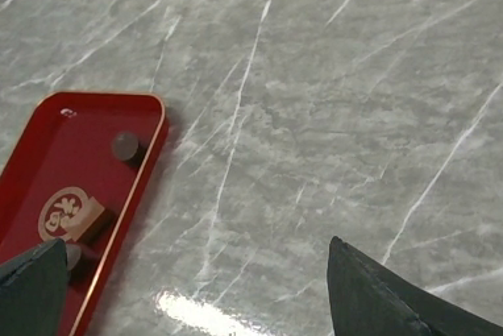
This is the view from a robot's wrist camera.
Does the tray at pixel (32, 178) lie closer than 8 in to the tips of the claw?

No

